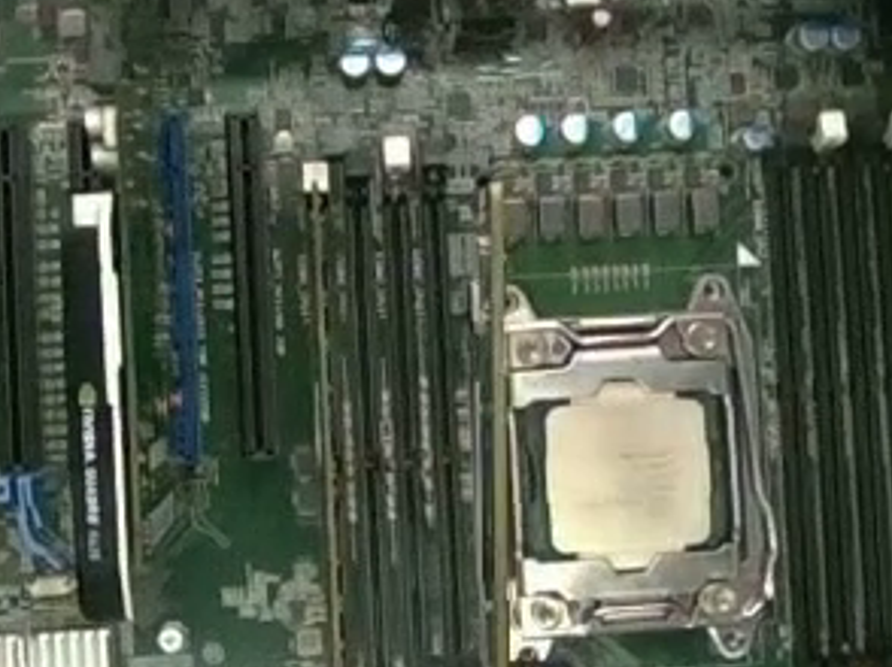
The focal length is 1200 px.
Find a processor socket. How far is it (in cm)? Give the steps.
Position in the image: (644, 532)
Edge pixels: (629, 318), (648, 630)
Apparent size = √((648 − 629)² + (630 − 318)²) = 313 px
Physical size ≈ 8.3 cm
Distance = focal length × physical size ÷ apparent size = 1200 × 8.3 ÷ 313 = 31.8 cm
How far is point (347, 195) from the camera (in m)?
0.316
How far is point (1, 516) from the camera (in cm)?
31.2
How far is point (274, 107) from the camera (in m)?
0.322
